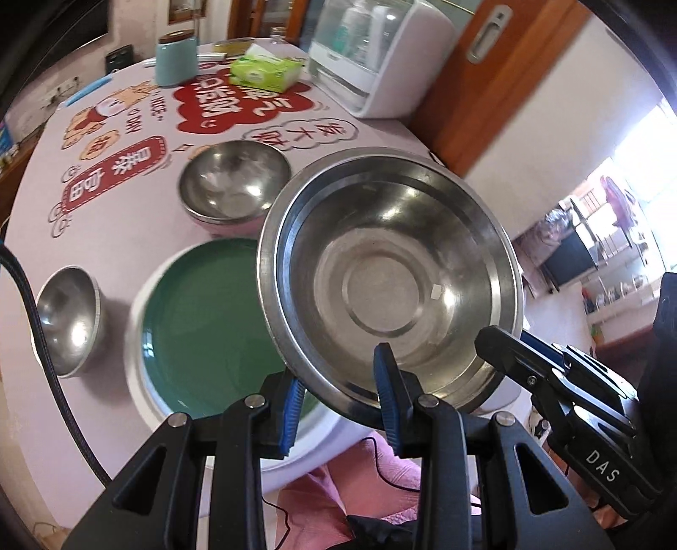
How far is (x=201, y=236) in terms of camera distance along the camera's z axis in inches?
10.45

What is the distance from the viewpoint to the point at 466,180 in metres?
0.446

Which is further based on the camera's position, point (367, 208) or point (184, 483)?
point (367, 208)

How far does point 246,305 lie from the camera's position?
0.215m

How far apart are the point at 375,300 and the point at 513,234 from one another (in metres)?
0.413

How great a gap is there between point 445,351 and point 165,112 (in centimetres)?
58.2

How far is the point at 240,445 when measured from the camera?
57mm

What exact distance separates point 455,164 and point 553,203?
0.212m

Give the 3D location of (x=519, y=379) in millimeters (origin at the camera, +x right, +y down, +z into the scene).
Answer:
(87, 44, 96)

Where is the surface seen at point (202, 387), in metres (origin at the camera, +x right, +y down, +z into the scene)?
(-0.111, 0.083, 0.184)

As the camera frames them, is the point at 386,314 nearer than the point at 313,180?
No

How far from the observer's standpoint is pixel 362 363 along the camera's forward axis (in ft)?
0.460

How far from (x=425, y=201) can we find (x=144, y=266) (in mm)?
285

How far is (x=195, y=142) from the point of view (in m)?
0.320

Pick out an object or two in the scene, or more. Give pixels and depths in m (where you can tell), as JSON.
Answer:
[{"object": "large steel bowl", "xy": [389, 270], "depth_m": 0.163}, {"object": "teal canister", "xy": [175, 59]}, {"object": "clear cover", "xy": [381, 55]}, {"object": "green tissue pack", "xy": [264, 70], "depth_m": 0.373}, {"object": "small steel bowl", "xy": [70, 321]}, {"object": "green plate", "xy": [207, 321], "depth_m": 0.203}]

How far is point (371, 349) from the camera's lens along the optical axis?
146mm

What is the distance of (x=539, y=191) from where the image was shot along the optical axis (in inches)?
12.77

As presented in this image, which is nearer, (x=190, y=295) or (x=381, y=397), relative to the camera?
(x=381, y=397)
